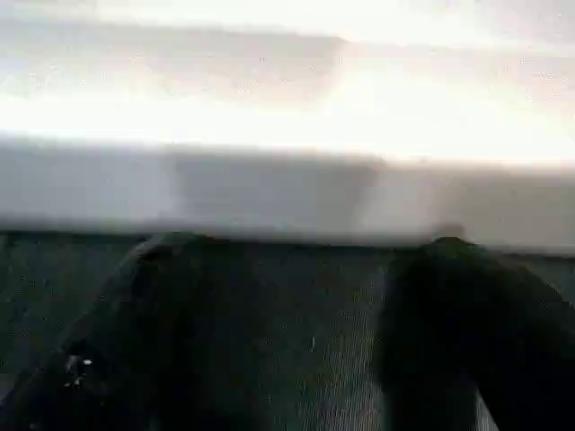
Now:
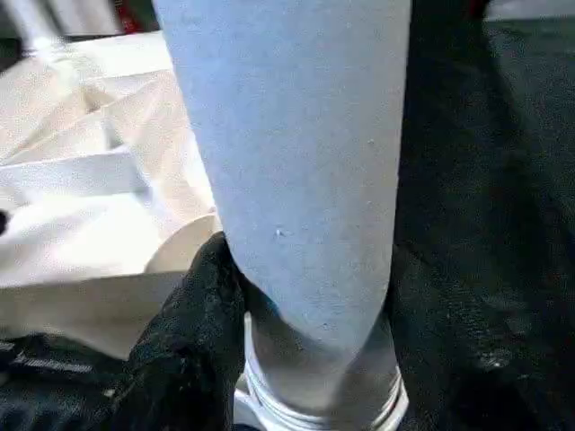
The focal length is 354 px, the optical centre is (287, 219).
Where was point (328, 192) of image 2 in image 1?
moved
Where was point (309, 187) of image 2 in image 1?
moved
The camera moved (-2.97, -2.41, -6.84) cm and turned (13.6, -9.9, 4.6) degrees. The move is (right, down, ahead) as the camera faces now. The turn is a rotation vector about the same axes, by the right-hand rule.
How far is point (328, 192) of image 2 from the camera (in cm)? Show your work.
Same point in image 1: it moved, so can't triangulate
Depth ≈ 6.6 cm
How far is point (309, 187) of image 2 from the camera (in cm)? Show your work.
Same point in image 1: it moved, so can't triangulate
Depth ≈ 6.5 cm
